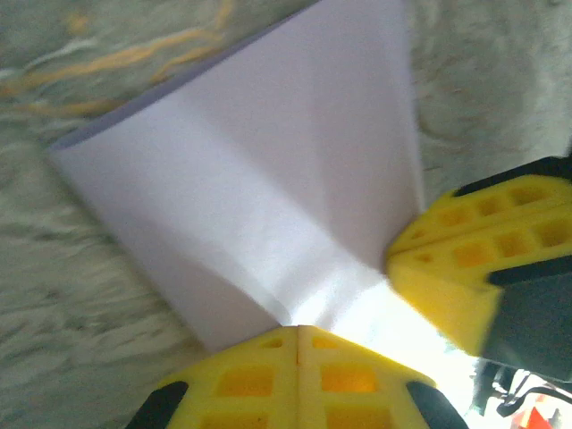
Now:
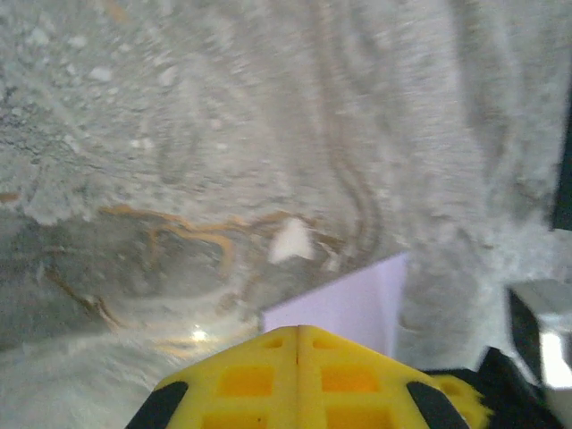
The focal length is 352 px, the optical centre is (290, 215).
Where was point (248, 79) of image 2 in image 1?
out of view
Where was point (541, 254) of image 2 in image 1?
out of view
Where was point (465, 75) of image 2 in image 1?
out of view
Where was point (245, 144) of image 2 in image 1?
out of view
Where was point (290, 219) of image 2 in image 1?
out of view
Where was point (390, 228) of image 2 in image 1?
out of view
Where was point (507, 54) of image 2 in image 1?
out of view
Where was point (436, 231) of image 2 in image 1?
out of view
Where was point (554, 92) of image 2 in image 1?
out of view
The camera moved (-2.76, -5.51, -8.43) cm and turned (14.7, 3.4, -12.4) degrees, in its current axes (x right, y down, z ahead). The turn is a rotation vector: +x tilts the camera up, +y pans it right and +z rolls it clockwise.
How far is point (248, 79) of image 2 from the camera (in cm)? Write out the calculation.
Match in image 1: out of view, so can't triangulate
Estimated depth ≈ 10.6 cm
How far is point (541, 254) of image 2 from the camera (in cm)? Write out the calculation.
Match in image 1: out of view, so can't triangulate
Estimated depth ≈ 40.1 cm
